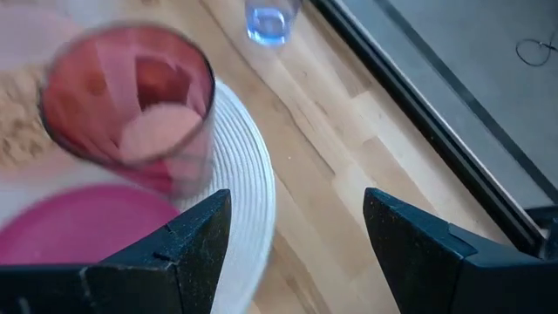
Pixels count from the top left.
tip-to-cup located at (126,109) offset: left: 12.9 cm; up: 1.3 cm; forward: 12.3 cm
